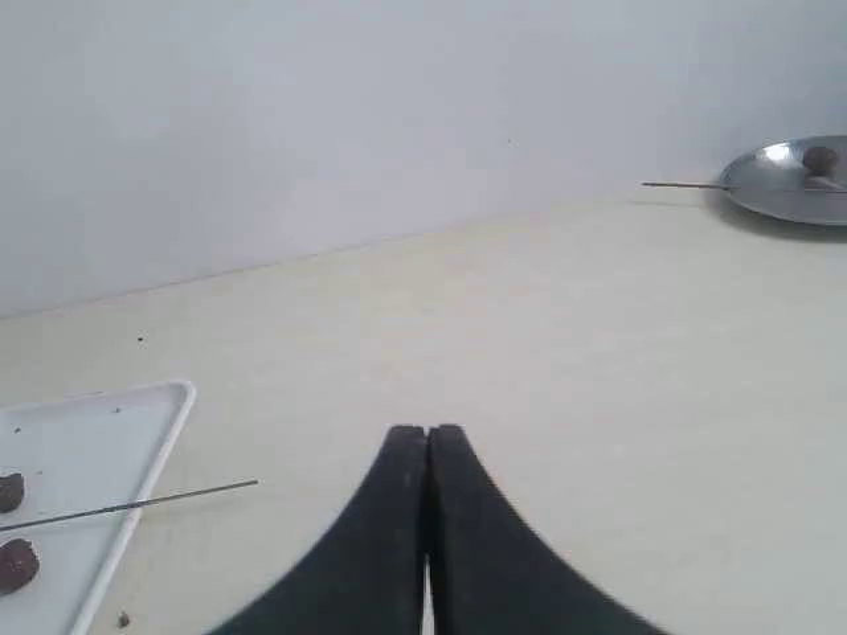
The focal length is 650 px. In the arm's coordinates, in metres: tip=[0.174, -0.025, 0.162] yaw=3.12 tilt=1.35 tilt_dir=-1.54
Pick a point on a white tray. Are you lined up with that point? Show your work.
White tray: at (93, 450)
Going straight down, the gripper lands: below the image
Error right in the image ≈ -0.280 m
Error up in the image ≈ 0.251 m
Image right, in the arm's axes = (cos(yaw), sin(yaw)) = (cos(3.12), sin(3.12)) = (-1.000, 0.022)
Image up, in the arm's axes = (-sin(yaw), cos(yaw)) = (-0.022, -1.000)
Move = error right × image right + error up × image up = -0.280 × (-1.000, 0.022) + 0.251 × (-0.022, -1.000) = (0.274, -0.257) m
Target = tip + move = (0.174, -0.025) + (0.274, -0.257) = (0.448, -0.282) m
Distance to move = √(0.274² + (-0.257)²) = 0.376 m
Lined up (within 0.02 m)? 0.376 ≥ 0.02, so no
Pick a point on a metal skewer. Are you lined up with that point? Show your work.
Metal skewer: at (242, 483)
Going straight down, the gripper lands: below the image
Error right in the image ≈ -0.156 m
Error up in the image ≈ 0.198 m
Image right, in the arm's axes = (cos(yaw), sin(yaw)) = (cos(3.12), sin(3.12)) = (-1.000, 0.022)
Image up, in the arm's axes = (-sin(yaw), cos(yaw)) = (-0.022, -1.000)
Move = error right × image right + error up × image up = -0.156 × (-1.000, 0.022) + 0.198 × (-0.022, -1.000) = (0.152, -0.201) m
Target = tip + move = (0.174, -0.025) + (0.152, -0.201) = (0.326, -0.226) m
Distance to move = √(0.152² + (-0.201)²) = 0.252 m
Lined up (within 0.02 m)? 0.252 ≥ 0.02, so no
